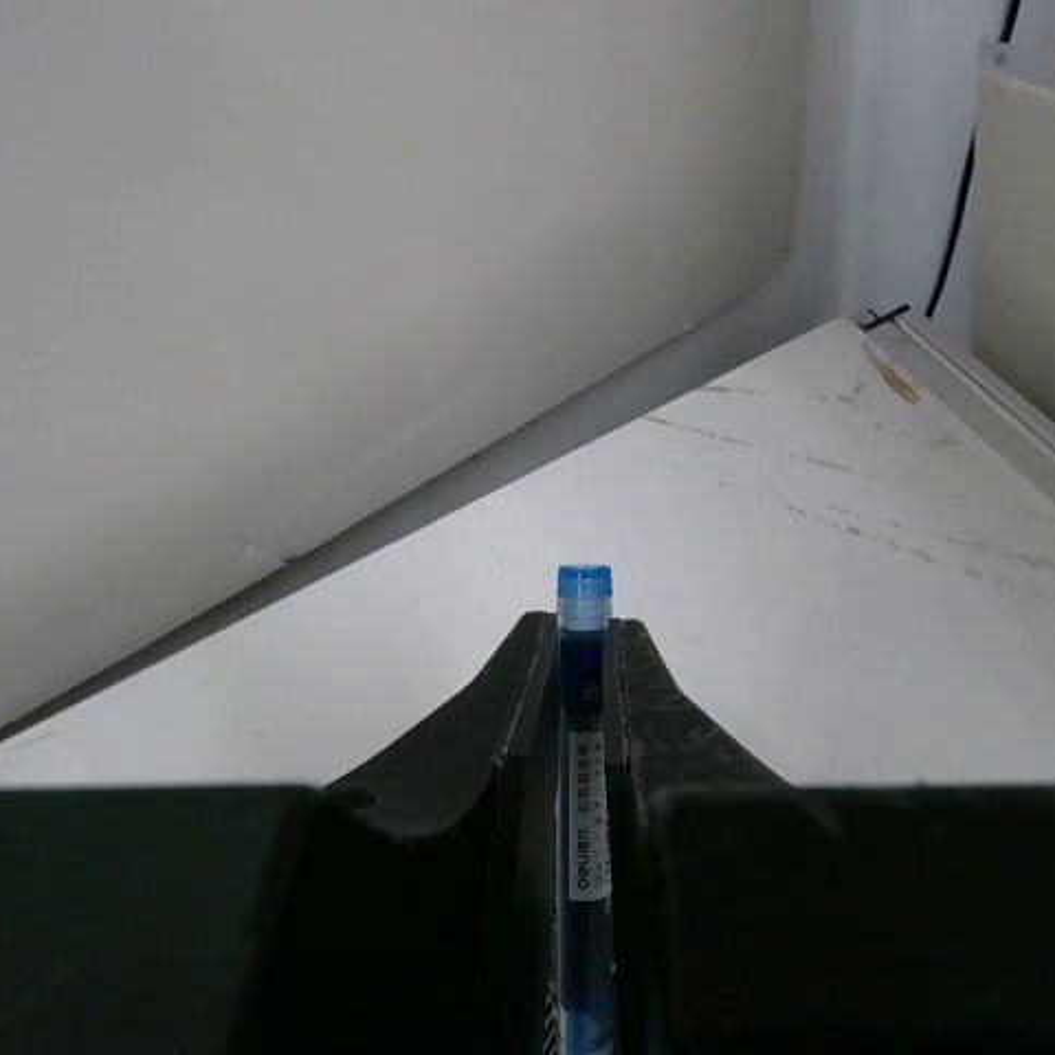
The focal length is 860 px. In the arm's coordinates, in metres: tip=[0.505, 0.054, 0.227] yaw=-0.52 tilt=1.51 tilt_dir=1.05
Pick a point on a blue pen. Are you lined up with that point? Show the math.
Blue pen: pixel (585, 583)
Where the gripper would land if it went straight down: (649, 909)
Gap right in the image ~ 0.000 m
Gap up in the image ~ 0.008 m
Image right, in the arm's axes = (cos(yaw), sin(yaw)) = (cos(-0.52), sin(-0.52)) = (0.868, -0.497)
Image up, in the arm's axes = (-sin(yaw), cos(yaw)) = (0.497, 0.868)
Move = gap right * image right + gap up * image up = 0.000 * (0.868, -0.497) + 0.008 * (0.497, 0.868) = (0.004, 0.007) m
Target = tip + move = (0.505, 0.054) + (0.004, 0.007) = (0.509, 0.061) m
Distance to move = sqrt(0.004**2 + 0.007**2) = 0.008 m
Lined up (within 0.02 m)? 0.008 < 0.02, so yes
